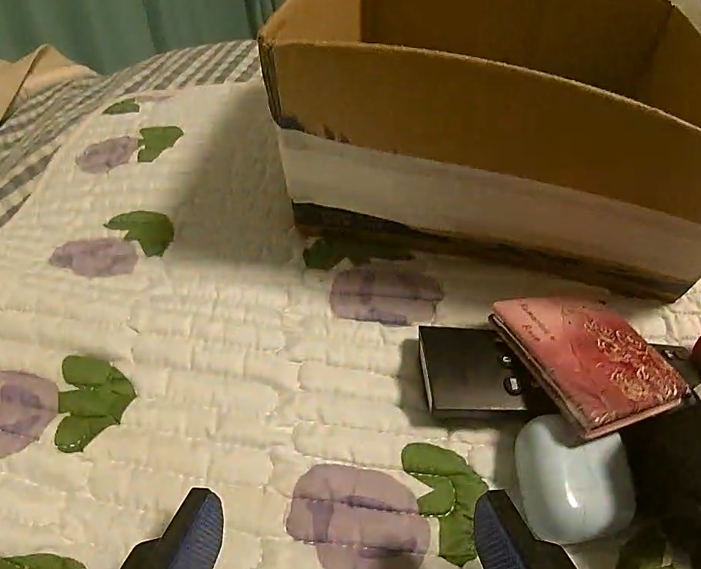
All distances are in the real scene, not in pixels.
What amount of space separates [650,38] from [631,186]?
195 millimetres

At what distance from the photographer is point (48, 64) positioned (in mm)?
503

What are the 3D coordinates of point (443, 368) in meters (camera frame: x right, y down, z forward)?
(0.034, 0.030, 0.170)

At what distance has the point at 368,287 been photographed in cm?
21.3

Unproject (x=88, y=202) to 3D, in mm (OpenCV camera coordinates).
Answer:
(-151, -54, 245)

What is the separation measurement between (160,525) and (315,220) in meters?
0.153

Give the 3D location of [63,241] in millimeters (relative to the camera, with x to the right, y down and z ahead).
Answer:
(-151, -30, 220)

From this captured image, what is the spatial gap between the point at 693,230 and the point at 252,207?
21.4cm

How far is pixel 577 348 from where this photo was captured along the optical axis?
0.548ft

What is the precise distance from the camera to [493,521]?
0.311 ft

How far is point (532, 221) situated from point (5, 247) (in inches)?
10.45

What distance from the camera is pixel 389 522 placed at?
13.7cm

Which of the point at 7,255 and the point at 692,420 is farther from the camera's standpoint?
the point at 7,255

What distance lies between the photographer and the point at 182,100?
324 millimetres

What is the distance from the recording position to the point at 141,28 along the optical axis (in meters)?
1.186

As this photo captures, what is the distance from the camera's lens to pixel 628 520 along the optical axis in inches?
5.17

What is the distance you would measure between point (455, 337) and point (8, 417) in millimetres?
174

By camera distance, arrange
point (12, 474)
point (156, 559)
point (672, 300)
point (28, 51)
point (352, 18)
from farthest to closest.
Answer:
1. point (28, 51)
2. point (352, 18)
3. point (672, 300)
4. point (12, 474)
5. point (156, 559)

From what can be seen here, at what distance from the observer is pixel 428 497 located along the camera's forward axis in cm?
14.5

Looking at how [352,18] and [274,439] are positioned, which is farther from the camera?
[352,18]

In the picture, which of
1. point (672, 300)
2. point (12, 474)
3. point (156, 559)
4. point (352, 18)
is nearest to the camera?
point (156, 559)

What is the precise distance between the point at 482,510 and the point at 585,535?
0.060 m

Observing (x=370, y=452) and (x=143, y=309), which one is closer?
(x=370, y=452)
